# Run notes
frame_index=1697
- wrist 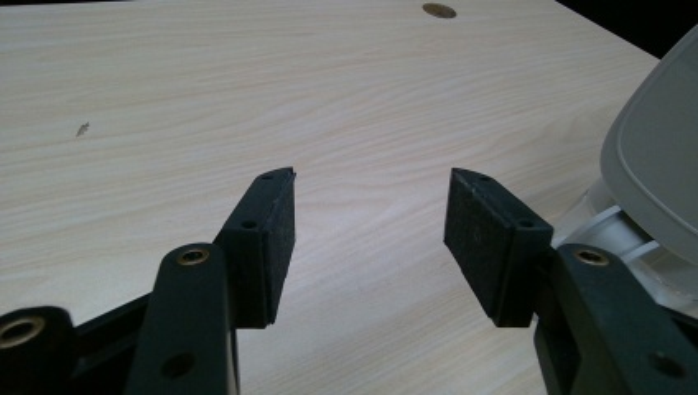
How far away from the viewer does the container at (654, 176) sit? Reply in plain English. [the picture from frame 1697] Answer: The container at (654, 176) lies at roughly 13.5 centimetres from the camera.
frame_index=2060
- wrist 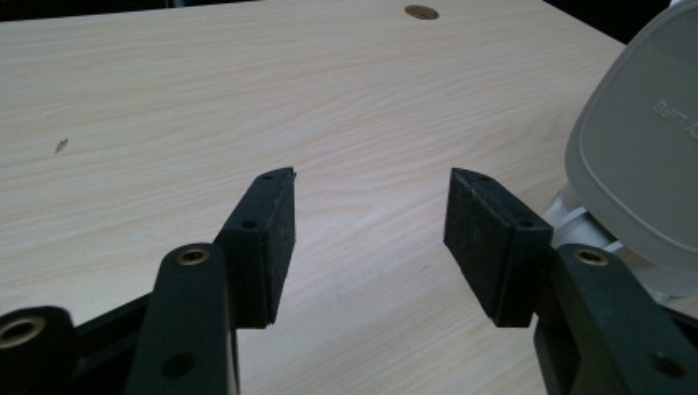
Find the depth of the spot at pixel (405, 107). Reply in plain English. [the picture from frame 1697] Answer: The spot at pixel (405, 107) appears at a camera distance of 33.5 centimetres.
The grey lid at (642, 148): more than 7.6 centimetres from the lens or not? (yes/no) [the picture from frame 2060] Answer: yes
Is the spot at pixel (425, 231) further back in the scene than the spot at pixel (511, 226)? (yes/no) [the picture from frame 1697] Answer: yes
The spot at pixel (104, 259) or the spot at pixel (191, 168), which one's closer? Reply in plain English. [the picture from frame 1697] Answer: Comparing the spot at pixel (191, 168) with the spot at pixel (104, 259), the nearer to the camera is the spot at pixel (104, 259).
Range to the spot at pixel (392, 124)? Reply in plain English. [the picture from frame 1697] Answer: The camera sees the spot at pixel (392, 124) at a depth of 31.6 centimetres.
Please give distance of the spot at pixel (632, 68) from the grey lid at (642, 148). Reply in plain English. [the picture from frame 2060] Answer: Measured in 3D, the distance from the spot at pixel (632, 68) to the grey lid at (642, 148) is 2.8 centimetres.
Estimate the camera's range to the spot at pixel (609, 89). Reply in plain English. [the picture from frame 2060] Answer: By my estimate, the spot at pixel (609, 89) is 13.1 centimetres from the camera.
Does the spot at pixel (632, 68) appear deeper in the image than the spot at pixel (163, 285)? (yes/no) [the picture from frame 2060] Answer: yes
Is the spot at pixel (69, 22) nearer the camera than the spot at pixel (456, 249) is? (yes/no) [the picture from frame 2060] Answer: no
